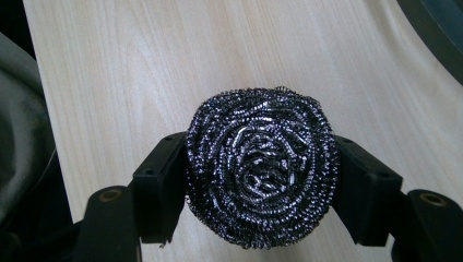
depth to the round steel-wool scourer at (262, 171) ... 7 centimetres.
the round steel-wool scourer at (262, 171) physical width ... 5 centimetres.
